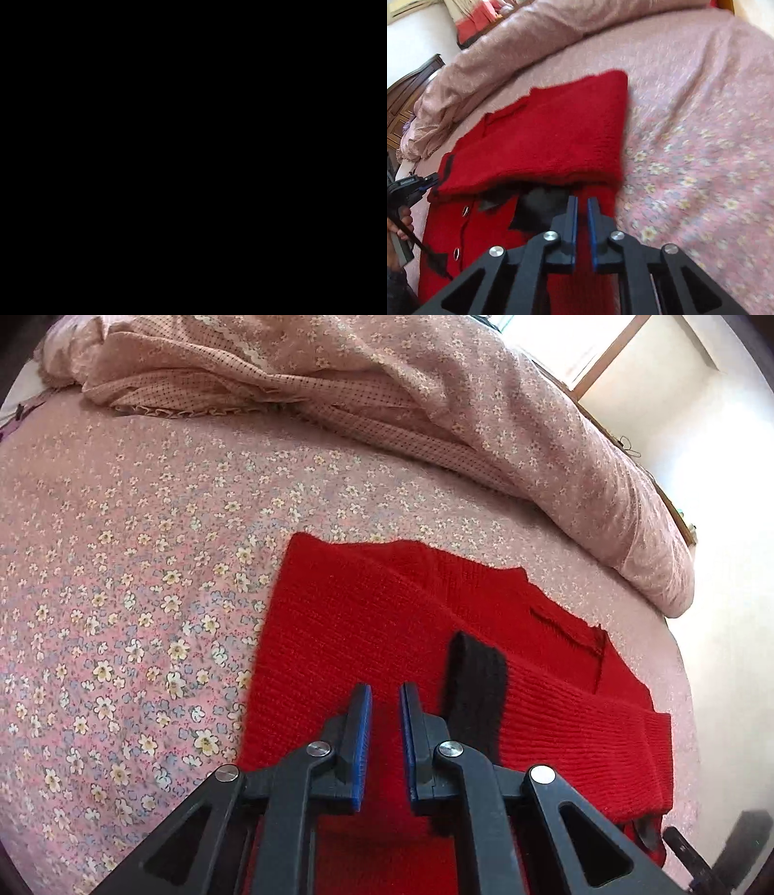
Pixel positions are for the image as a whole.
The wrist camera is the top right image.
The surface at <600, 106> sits 172 mm from the camera.
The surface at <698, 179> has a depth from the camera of 115 mm.
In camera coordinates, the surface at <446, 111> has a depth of 435 mm.
